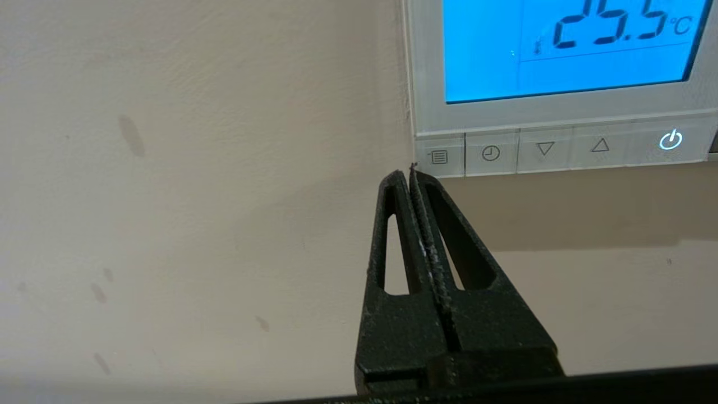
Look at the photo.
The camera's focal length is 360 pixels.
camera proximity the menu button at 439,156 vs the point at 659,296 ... the menu button at 439,156
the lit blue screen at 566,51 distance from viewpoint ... 9.2 cm
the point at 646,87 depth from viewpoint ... 9.4 cm
